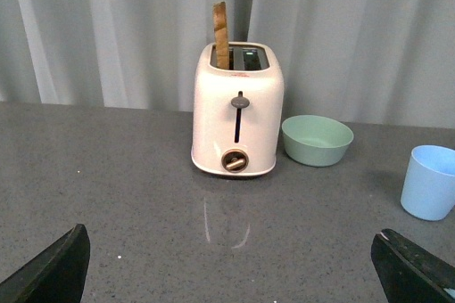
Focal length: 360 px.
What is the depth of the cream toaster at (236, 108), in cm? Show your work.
True size ≈ 12.5 cm
Endpoints: (193, 107), (281, 111)
Size in pixels = √((281 - 193)² + (111 - 107)²) = 88 px
Depth = focal length × true size / size in pixels = 360 × 12.5 / 88 = 51.1 cm
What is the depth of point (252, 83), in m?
0.476
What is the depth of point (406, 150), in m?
0.654
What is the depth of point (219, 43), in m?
0.526
